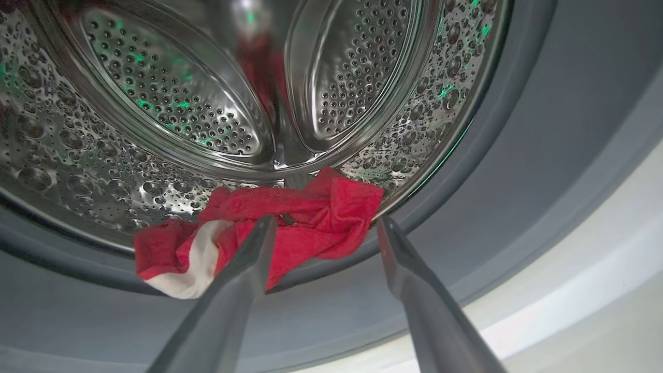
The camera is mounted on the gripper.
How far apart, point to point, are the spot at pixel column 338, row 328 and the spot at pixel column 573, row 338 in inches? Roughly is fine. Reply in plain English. The distance is about 5 in.
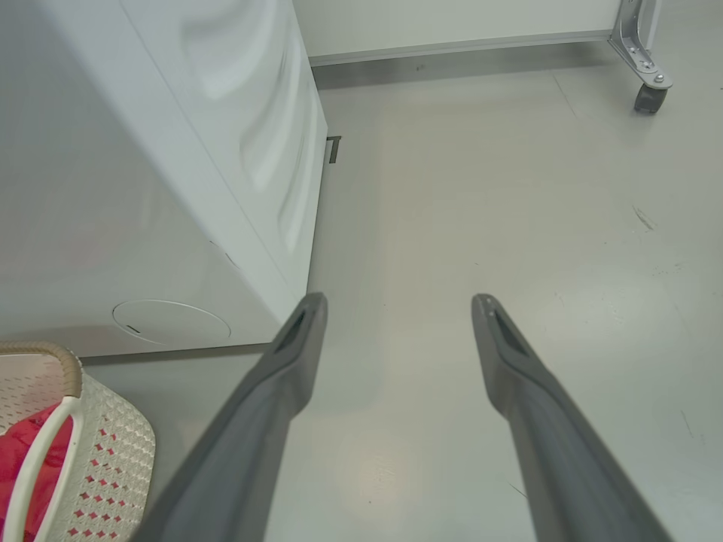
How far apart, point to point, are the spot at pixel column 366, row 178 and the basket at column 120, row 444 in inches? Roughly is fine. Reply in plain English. The distance is about 18 in.
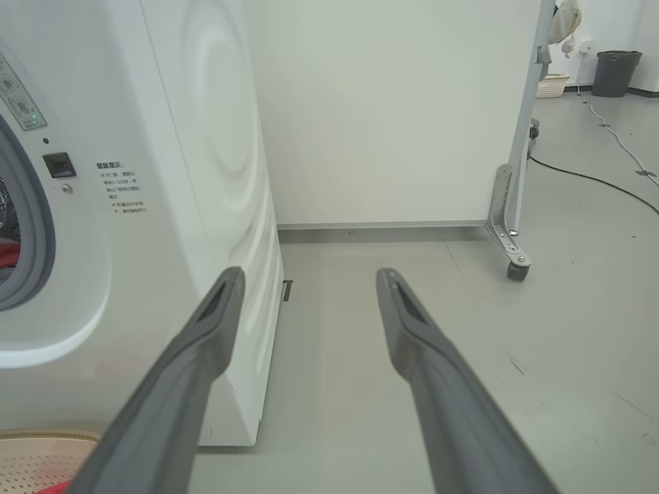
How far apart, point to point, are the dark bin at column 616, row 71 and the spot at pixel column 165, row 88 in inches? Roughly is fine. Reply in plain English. The distance is about 123 in.
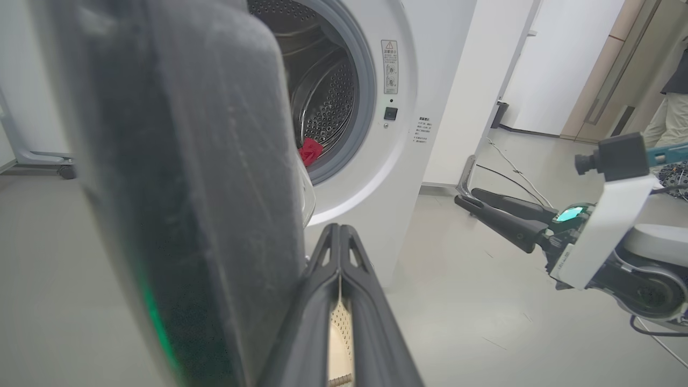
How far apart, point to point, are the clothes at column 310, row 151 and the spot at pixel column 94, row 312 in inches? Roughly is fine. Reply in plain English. The distance is about 22 in.
